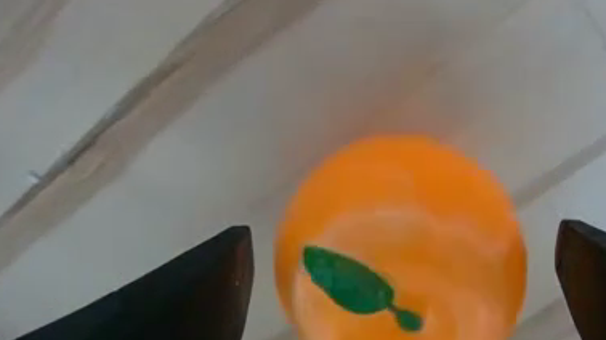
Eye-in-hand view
Is the round orange toy fruit inside 8.8 mm of the manipulator's finger tips?
Answer:
nope
